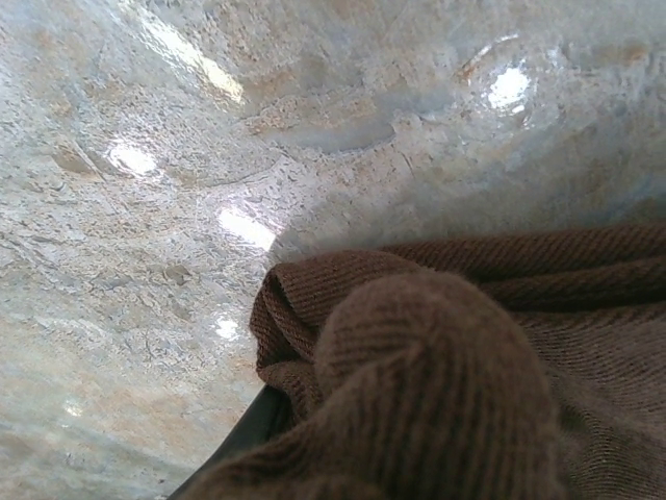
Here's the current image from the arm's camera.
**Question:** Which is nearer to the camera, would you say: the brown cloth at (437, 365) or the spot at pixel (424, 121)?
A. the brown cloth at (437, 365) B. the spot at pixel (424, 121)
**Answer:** A.

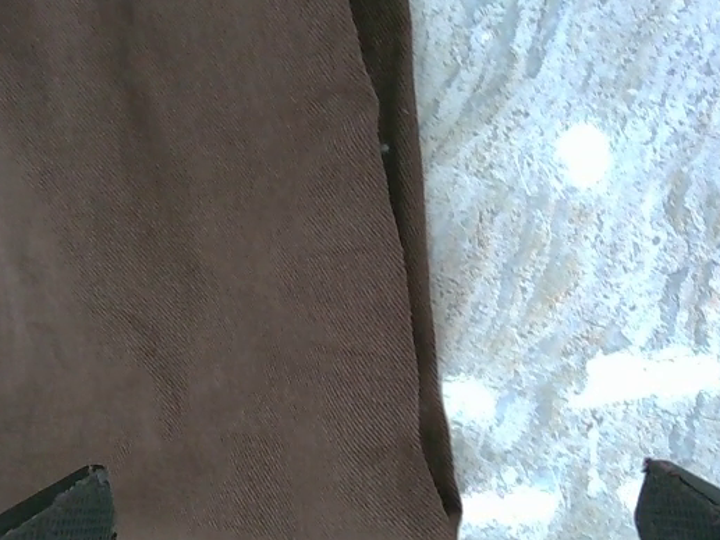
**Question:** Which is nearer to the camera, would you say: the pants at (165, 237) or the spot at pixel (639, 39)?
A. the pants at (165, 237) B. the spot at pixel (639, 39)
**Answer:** B.

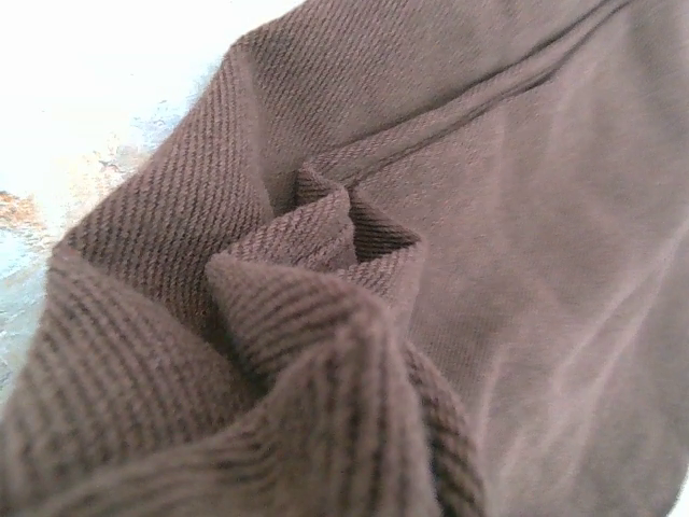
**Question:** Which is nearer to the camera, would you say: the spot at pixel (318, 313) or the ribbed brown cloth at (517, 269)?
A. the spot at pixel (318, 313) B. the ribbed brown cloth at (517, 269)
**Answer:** A.

